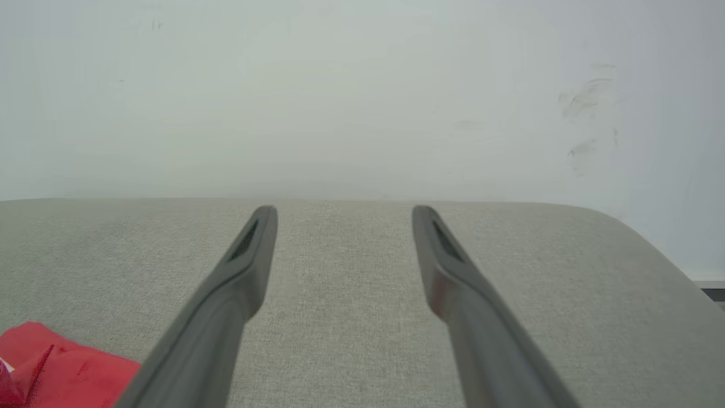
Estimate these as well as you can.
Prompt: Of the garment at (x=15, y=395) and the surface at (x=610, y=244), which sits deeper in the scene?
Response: The surface at (x=610, y=244).

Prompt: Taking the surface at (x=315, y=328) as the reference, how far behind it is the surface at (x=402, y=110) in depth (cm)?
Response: 31.7 cm.

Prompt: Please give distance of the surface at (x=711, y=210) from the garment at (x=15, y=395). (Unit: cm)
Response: 102.2 cm.

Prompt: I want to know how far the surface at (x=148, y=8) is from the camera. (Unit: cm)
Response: 54.8 cm.

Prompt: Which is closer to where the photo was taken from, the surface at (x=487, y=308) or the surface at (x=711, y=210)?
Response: The surface at (x=487, y=308).

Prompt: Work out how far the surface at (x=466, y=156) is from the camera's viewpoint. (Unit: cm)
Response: 65.0 cm.

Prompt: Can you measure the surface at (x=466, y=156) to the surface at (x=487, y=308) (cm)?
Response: 60.9 cm.

